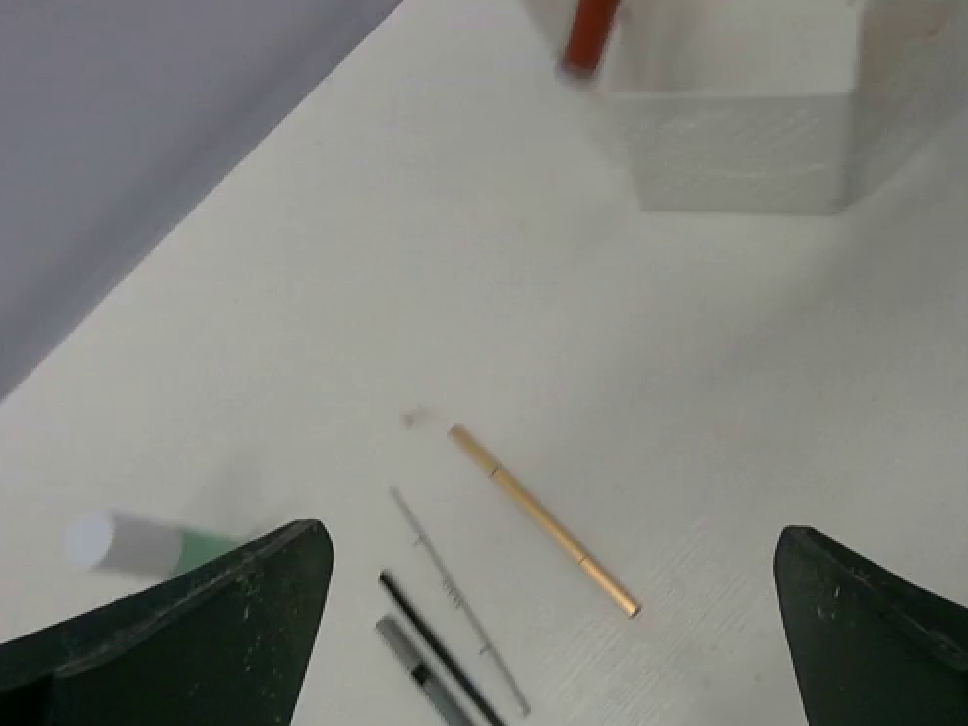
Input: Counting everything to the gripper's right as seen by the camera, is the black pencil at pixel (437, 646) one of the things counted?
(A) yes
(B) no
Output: B
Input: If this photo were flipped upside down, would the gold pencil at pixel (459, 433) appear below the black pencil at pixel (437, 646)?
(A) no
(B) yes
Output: B
